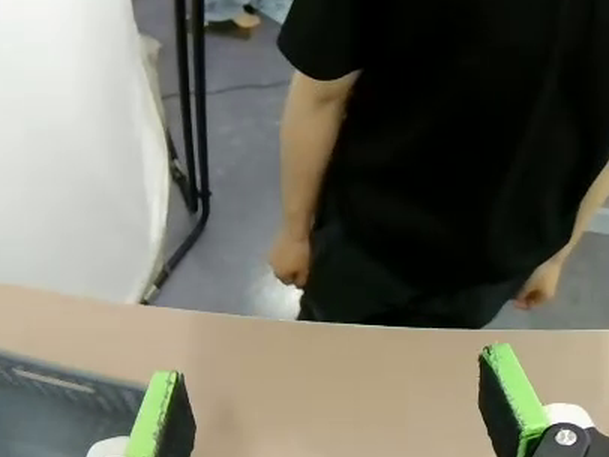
Is point (371, 315) out past 40 cm from the camera? Yes or no?
Yes
Which one is more in the foreground, point (450, 346) or point (279, 108)?
point (450, 346)
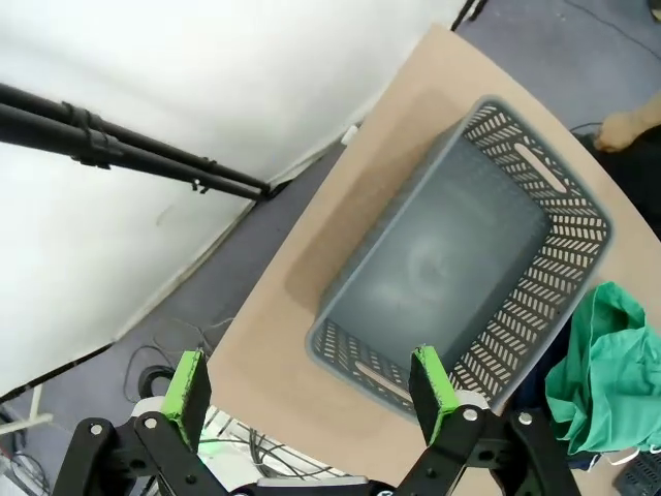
Is point (532, 14) out past 300 cm from the camera? Yes or no?
No
Which one is more in the foreground, point (148, 332) or point (555, 379)?
point (555, 379)
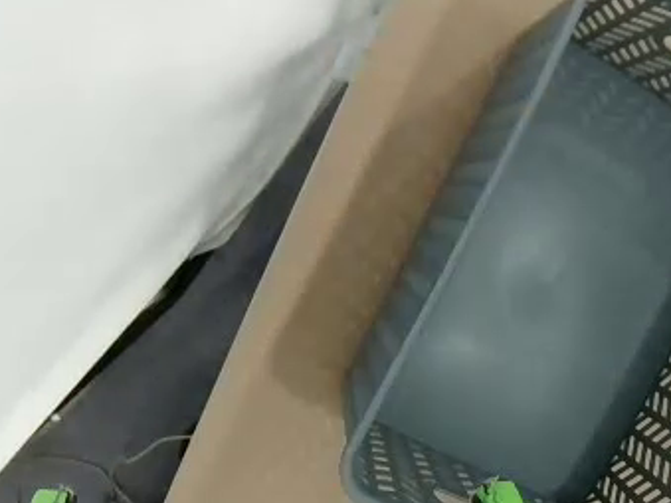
Is point (416, 490) out past 22 cm from the camera? Yes or no?
Yes
Which one is more in the foreground, point (476, 195) or point (555, 161)?
point (476, 195)
